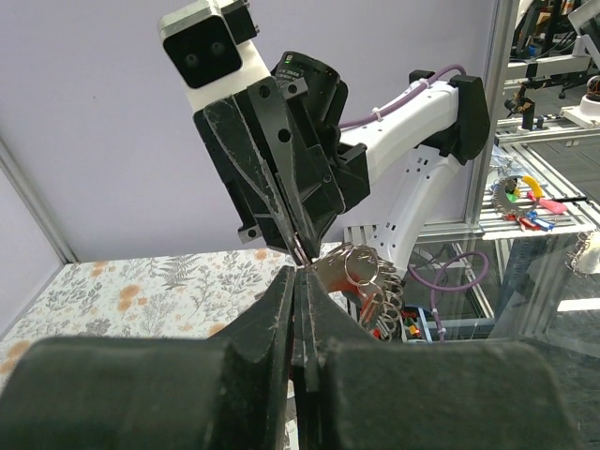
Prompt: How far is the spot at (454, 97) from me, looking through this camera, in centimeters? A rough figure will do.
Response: 45 centimeters

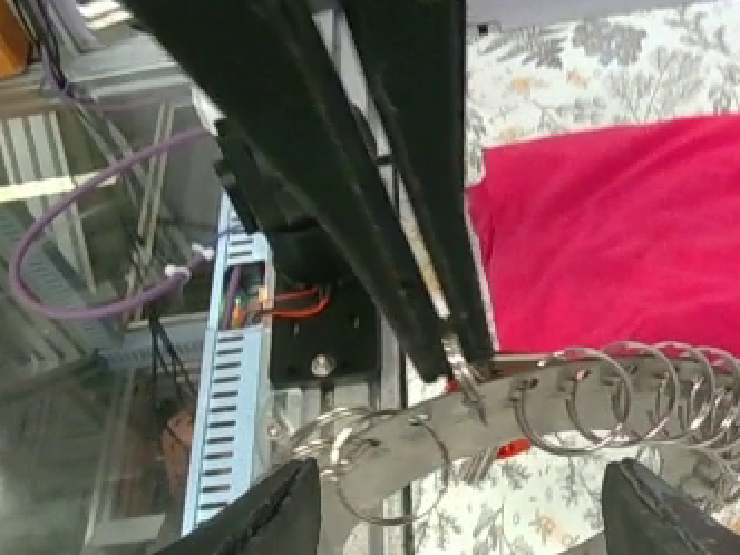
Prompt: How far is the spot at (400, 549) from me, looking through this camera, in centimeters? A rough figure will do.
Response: 47 centimeters

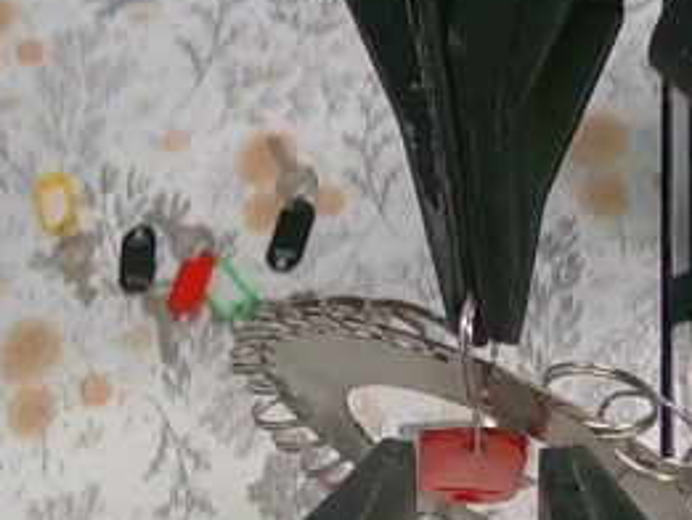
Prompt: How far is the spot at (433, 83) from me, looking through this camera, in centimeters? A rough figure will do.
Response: 17 centimeters

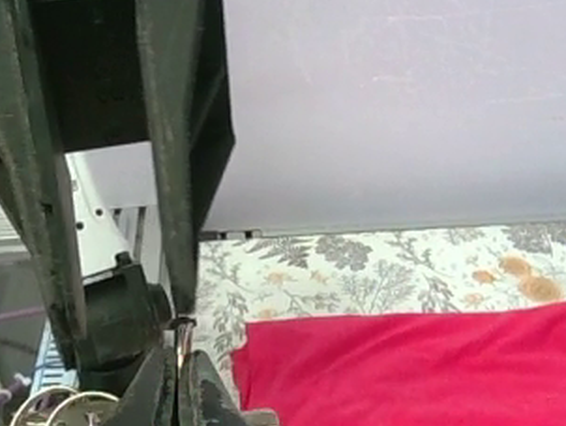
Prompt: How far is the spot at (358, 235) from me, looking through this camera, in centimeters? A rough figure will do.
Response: 83 centimeters

